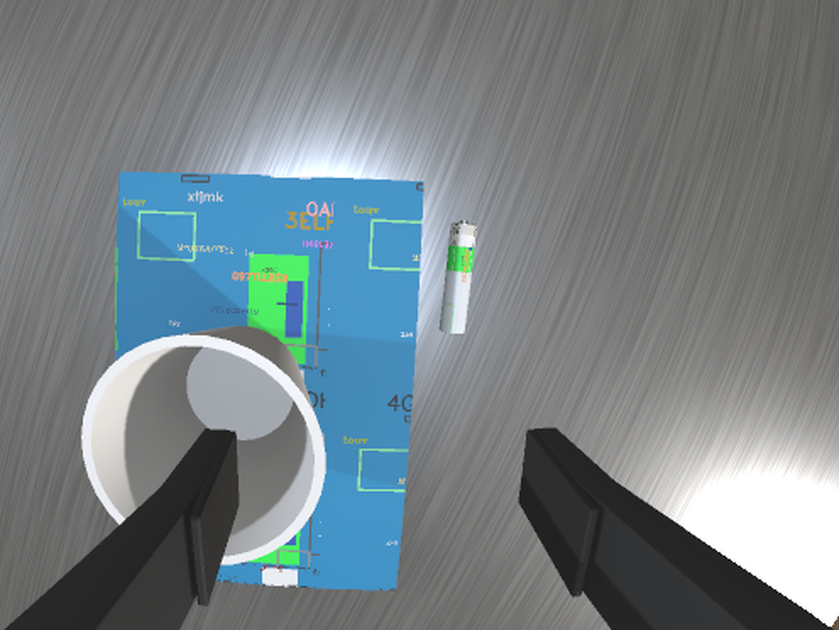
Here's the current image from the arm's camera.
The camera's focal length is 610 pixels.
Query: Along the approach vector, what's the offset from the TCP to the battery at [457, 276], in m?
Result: 0.119
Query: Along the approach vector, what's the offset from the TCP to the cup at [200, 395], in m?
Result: 0.107
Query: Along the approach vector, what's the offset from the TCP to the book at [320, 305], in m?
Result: 0.113
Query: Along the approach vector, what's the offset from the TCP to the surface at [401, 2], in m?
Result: 0.135
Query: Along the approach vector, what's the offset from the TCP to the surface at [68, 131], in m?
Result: 0.133
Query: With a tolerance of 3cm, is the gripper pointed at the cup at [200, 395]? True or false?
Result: False
